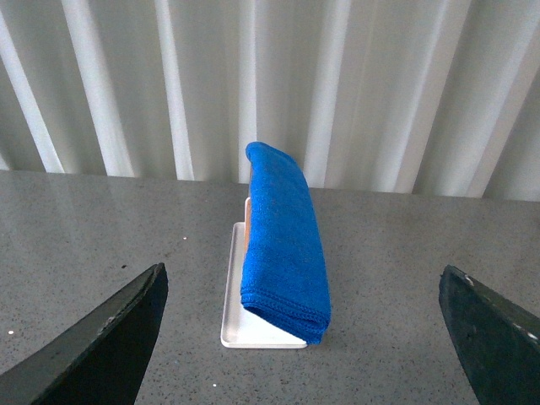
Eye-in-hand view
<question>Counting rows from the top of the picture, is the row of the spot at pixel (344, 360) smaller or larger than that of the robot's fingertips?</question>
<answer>larger</answer>
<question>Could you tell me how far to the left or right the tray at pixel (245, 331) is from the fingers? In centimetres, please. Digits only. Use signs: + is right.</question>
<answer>-3.9</answer>
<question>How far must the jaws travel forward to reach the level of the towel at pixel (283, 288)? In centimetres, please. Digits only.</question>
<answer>15.4</answer>
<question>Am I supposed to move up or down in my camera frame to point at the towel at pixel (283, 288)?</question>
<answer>down</answer>
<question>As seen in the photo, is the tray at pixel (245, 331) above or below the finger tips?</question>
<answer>below</answer>
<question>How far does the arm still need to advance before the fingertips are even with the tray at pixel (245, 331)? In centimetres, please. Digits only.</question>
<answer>20.7</answer>
